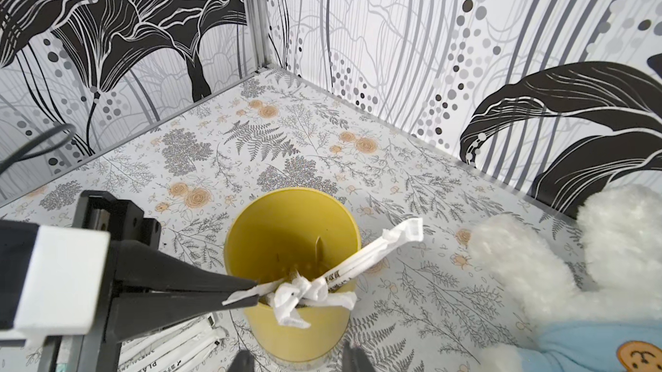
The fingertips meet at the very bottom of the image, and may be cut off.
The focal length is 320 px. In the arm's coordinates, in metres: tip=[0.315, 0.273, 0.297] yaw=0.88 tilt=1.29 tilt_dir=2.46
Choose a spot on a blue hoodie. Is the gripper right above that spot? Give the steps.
Blue hoodie: at (584, 365)
Going straight down, the gripper lands: below the image
Offset right in the image: about 0.237 m
Offset up in the image: about 0.071 m
Image right, in the arm's axes = (cos(yaw), sin(yaw)) = (cos(0.88), sin(0.88)) = (0.637, 0.771)
Image up, in the arm's axes = (-sin(yaw), cos(yaw)) = (-0.771, 0.637)
Move = offset right * image right + offset up * image up = 0.237 * (0.637, 0.771) + 0.071 * (-0.771, 0.637) = (0.096, 0.228) m
Goal = tip + move = (0.315, 0.273) + (0.096, 0.228) = (0.411, 0.501) m
Distance to move = sqrt(0.096^2 + 0.228^2) = 0.247 m
Lined up (within 0.02 m)? 0.247 >= 0.02, so no
